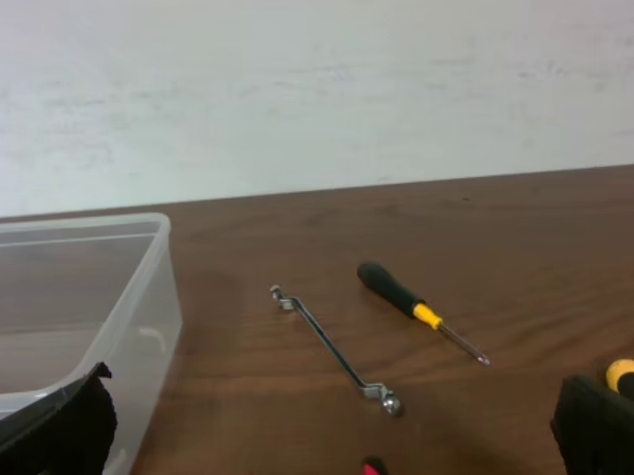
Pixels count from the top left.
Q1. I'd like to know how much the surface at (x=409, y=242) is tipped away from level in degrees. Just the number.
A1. 0

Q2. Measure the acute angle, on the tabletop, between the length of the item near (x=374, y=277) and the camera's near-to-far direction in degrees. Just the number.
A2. 26

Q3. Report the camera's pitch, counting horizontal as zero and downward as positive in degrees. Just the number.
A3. 29

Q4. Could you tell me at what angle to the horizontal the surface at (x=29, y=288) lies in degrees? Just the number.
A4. 82

